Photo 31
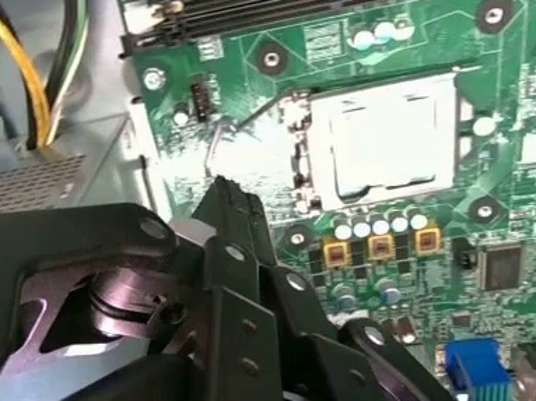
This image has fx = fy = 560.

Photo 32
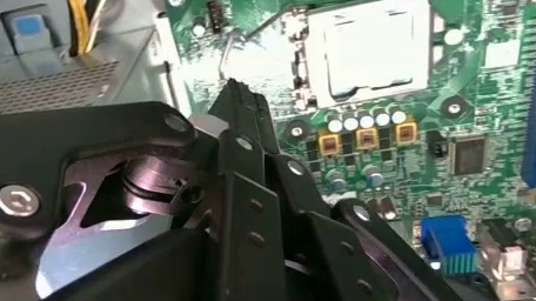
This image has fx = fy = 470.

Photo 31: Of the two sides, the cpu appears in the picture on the right.
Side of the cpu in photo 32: right.
